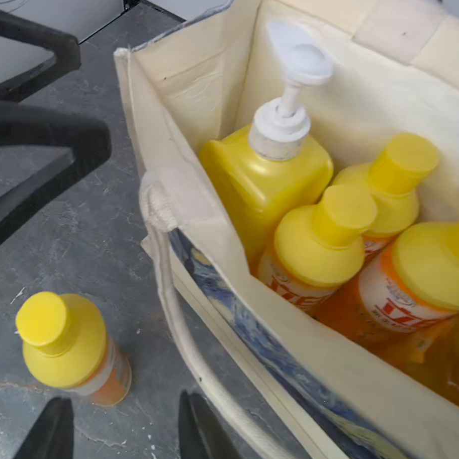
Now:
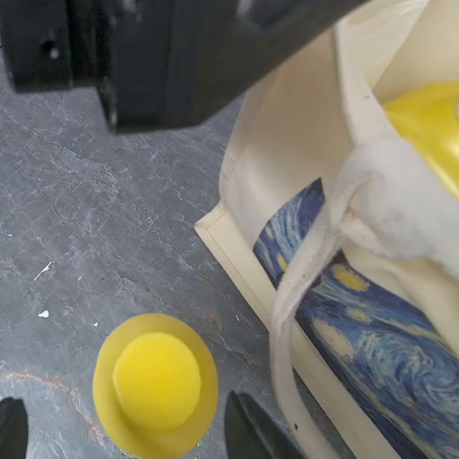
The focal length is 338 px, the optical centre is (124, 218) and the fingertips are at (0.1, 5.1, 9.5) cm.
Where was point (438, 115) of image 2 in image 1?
[239, 142]
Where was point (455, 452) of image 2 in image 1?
[302, 377]
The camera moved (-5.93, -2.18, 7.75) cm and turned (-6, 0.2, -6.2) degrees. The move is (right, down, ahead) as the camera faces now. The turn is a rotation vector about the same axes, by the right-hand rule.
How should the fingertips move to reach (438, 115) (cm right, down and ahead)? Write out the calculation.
Match in image 1: (239, 142)
Lens distortion: small
With the camera's turn undone = (239, 142) rotated by (6, -0.2, 6.2) degrees = (251, 117)
Parallax in x = 251 - 438 = -187 px
Pixels from centre = 251 - 124 = 127 px
Depth = (focal length * move right - pixels from centre * move ahead) / parallax = (338 * (-5.93) - 127 * 7.75) / (-187) = (-2004.34 - 984.25) / (-187) = -2988.59 / (-187) = 16.0 cm
Right of the camera: about 14.9 cm
Down from the camera: about -4.5 cm
From the fingertips = (right, down, depth) - fingertips = (14.9, -4.5, 16.0) - (0.1, 5.1, 9.5) = (14.8, -9.6, 6.5) cm
If I closed now, would that point be between the fingertips? no
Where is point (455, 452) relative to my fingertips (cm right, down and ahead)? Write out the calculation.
Match in image 1: (302, 377)
Lens distortion: small
With the camera's turn undone = (302, 377) rotated by (6, -0.2, 6.2) degrees = (277, 353)
Parallax in x = 277 - 455 = -178 px
Pixels from centre = 277 - 124 = 153 px
Depth = (focal length * move right - pixels from centre * move ahead) / parallax = (338 * (-5.93) - 153 * 7.75) / (-178) = (-2004.34 - 1185.75) / (-178) = -3190.09 / (-178) = 17.9 cm
Right of the camera: about 17.6 cm
Down from the camera: about 11.6 cm
From the fingertips = (right, down, depth) - fingertips = (17.6, 11.6, 17.9) - (0.1, 5.1, 9.5) = (17.5, 6.5, 8.4) cm
If I closed now, would that point be between the fingertips? no
